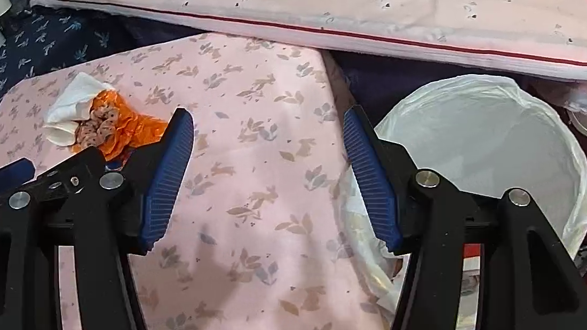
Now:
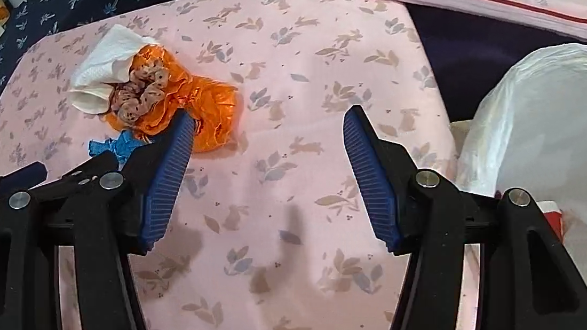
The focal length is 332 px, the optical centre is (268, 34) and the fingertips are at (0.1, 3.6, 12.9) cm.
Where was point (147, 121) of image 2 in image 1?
[103, 149]
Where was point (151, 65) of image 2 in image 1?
[106, 106]
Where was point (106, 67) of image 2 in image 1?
[71, 107]
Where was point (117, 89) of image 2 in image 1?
[81, 125]
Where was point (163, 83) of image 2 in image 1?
[114, 120]
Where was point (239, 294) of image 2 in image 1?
[170, 282]
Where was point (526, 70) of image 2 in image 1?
[413, 102]
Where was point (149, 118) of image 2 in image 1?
[104, 147]
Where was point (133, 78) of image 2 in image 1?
[92, 117]
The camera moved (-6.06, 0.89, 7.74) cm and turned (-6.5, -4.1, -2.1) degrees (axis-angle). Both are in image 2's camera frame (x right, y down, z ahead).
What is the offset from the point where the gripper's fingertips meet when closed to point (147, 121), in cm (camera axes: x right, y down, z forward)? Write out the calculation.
Match in image 1: (103, 149)
Lens distortion: too large to triangulate
Depth by eye ≈ 28.4 cm
Right of the camera ≈ -11.1 cm
Down from the camera ≈ 8.0 cm
Offset = (right, down, depth) − fingertips = (-11.1, 8.0, 28.4) − (0.1, 3.6, 12.9) = (-11.2, 4.4, 15.5) cm
If I closed now, would that point be between the fingertips? no
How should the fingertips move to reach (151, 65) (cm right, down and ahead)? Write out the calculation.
Match in image 1: (106, 106)
Lens distortion: too large to triangulate
Depth by eye ≈ 30.3 cm
Right of the camera ≈ -11.1 cm
Down from the camera ≈ 3.0 cm
Offset = (right, down, depth) − fingertips = (-11.1, 3.0, 30.3) − (0.1, 3.6, 12.9) = (-11.2, -0.6, 17.4) cm
If I closed now, would that point be between the fingertips? no
